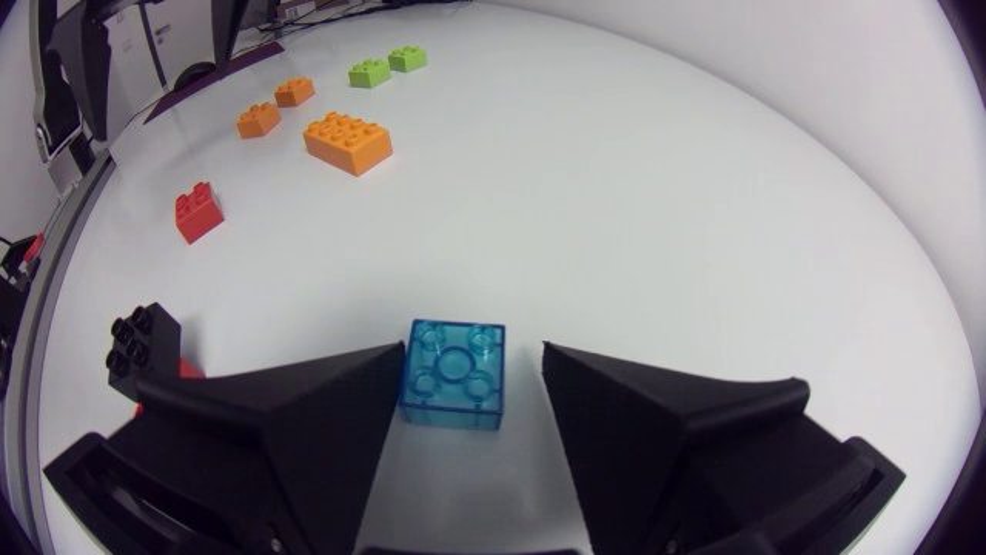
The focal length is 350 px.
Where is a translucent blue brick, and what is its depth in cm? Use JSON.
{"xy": [453, 363], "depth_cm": 10.7}
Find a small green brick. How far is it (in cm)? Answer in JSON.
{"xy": [372, 71], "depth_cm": 30.3}
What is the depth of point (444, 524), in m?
0.09
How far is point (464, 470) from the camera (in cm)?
10.1
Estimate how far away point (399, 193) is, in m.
0.19
